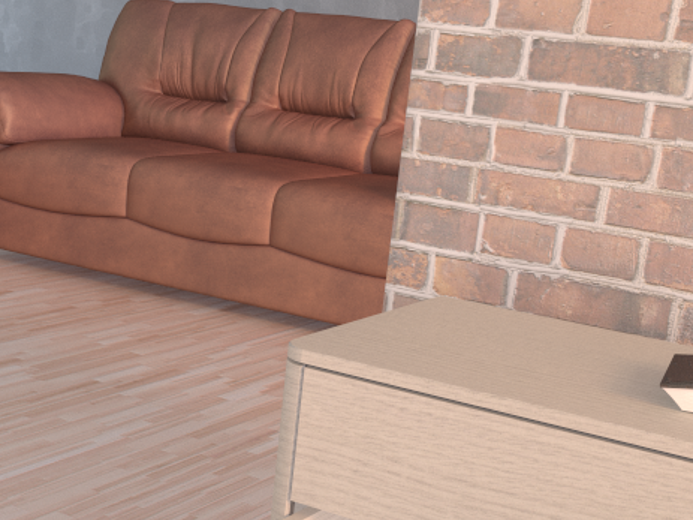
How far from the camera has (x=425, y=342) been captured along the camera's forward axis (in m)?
1.41

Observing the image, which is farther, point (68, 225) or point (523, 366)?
point (68, 225)

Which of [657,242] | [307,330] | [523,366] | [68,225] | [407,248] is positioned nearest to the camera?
[523,366]

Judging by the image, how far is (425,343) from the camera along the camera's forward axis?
4.62ft

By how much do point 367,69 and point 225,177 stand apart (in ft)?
2.59

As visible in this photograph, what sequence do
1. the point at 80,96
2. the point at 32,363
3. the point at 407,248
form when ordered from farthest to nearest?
the point at 80,96, the point at 32,363, the point at 407,248

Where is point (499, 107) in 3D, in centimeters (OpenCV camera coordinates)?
(19, -19, 169)

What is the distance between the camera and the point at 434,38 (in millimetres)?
1721

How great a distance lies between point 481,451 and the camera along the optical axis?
4.08 ft

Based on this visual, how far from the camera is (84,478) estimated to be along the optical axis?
8.59ft

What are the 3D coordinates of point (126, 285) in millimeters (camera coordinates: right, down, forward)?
(-754, 86, 4519)

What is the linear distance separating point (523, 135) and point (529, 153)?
0.08ft

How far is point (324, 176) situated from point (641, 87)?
2814 mm

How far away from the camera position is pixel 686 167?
5.21 ft

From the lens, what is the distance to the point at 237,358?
3698 millimetres

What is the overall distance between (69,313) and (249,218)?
24.7 inches

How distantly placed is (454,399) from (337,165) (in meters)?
3.44

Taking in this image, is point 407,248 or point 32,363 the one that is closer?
point 407,248

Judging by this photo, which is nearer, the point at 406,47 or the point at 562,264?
the point at 562,264

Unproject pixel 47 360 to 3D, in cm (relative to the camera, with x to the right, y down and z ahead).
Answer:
(-79, 26, 346)

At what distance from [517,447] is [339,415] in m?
0.19

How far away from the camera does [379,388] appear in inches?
50.7

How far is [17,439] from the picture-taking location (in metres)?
2.80
